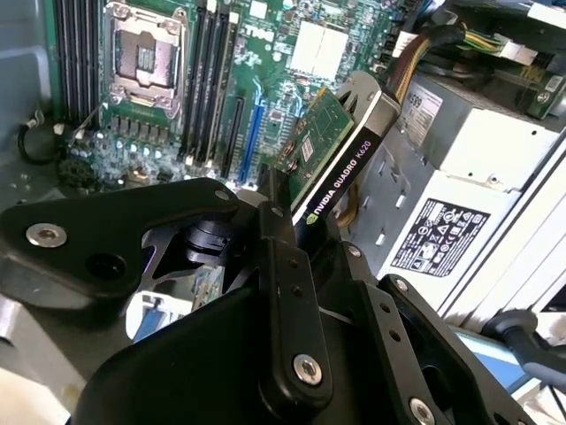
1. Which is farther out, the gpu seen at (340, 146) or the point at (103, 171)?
The point at (103, 171).
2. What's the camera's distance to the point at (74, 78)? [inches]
About 13.4 in.
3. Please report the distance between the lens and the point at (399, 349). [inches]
About 3.0 in.
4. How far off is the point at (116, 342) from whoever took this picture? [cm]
About 6.4 cm.
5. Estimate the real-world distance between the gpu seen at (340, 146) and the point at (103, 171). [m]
About 0.350 m.
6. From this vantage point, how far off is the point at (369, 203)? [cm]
About 33.9 cm.
